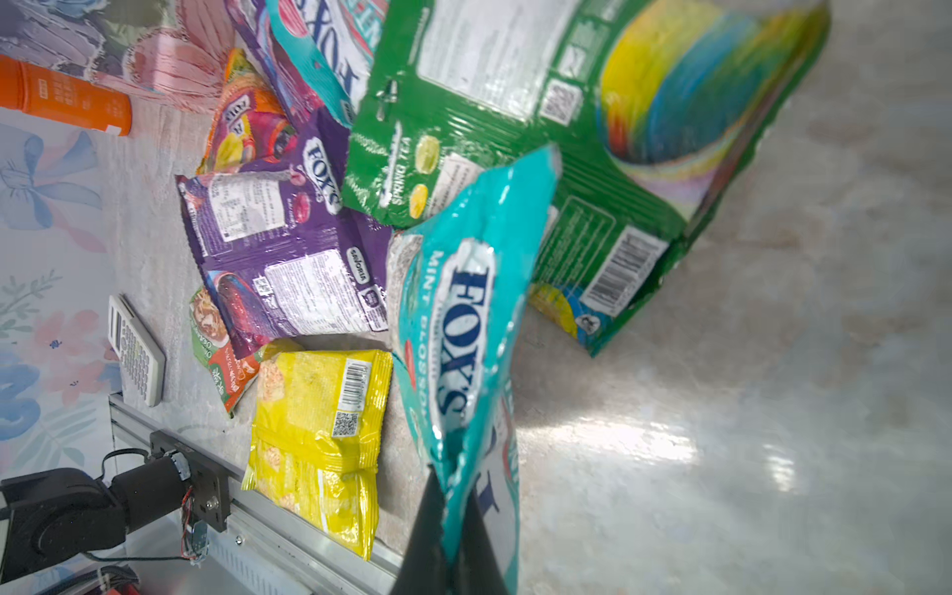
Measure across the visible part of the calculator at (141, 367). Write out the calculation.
Physical span ≈ 17.1 cm
Edge pixels: (123, 296), (152, 406)
Span in pixels = √((152 - 123)² + (406 - 296)²) = 114 px
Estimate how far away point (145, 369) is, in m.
0.44
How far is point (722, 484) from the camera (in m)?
0.14
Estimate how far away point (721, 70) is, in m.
0.09
